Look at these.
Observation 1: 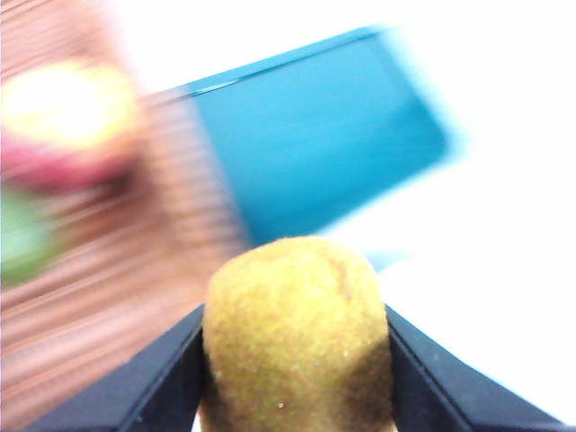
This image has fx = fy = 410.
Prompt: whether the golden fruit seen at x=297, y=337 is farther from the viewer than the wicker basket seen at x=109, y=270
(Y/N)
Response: N

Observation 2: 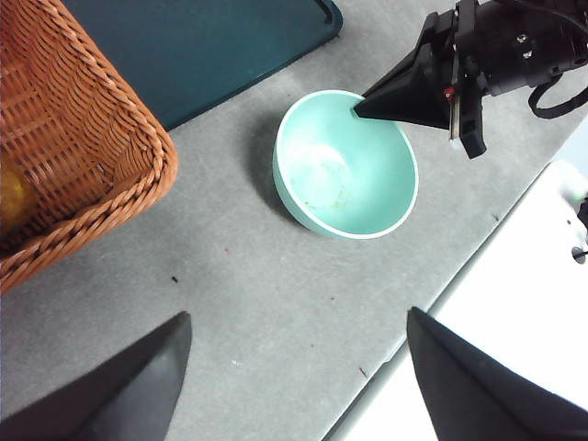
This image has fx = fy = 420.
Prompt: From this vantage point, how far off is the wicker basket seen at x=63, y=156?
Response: ~28.5cm

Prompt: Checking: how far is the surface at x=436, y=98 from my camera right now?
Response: ~29.9cm

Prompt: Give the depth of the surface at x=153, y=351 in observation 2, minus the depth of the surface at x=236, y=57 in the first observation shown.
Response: -25.6cm

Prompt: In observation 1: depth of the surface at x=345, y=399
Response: ~9.3cm

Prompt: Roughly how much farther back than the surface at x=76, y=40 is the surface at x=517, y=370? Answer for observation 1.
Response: ~5.4cm

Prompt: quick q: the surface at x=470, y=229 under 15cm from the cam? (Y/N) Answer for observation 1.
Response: N

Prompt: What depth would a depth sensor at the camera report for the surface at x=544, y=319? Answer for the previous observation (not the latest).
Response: ~35.0cm

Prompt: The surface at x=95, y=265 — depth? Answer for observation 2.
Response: ~28.1cm

